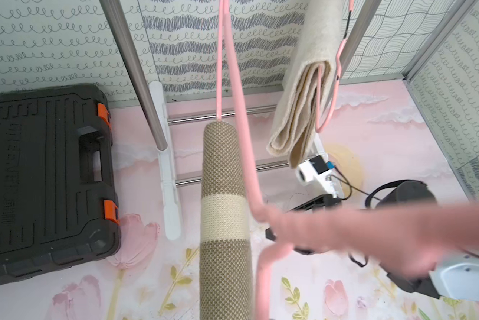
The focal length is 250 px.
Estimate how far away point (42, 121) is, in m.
0.513
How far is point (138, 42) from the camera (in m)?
0.542
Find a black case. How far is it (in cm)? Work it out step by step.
Pixel: (20, 184)
Edges: (6, 92), (24, 279)
Span in pixels = √((24 − 6)² + (279 − 92)²) = 188 px
Actual span ≈ 37.0 cm
Distance from the camera = focal length × actual span ÷ span in pixels = 250 × 37.0 ÷ 188 = 49.2 cm
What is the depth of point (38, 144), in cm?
49.4
